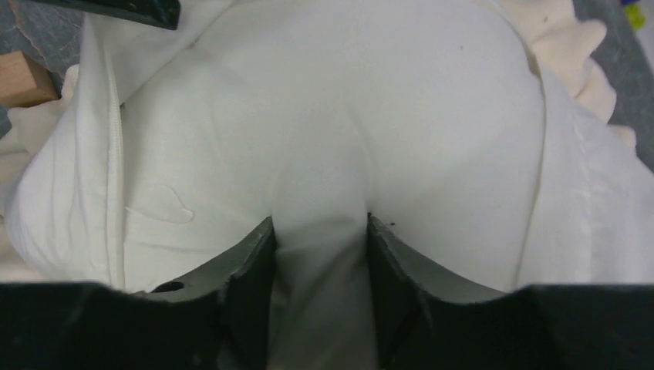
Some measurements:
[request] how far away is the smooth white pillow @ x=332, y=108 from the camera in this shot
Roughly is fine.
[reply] 6 in
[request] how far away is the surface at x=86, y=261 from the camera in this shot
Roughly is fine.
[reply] 5 in
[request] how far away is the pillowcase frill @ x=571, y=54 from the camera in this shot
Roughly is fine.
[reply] 9 in
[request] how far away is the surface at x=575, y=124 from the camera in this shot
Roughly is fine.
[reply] 7 in
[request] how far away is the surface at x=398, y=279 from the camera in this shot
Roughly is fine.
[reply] 3 in
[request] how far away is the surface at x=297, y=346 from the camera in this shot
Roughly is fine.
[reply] 5 in
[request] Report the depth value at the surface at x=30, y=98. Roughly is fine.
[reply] 10 in
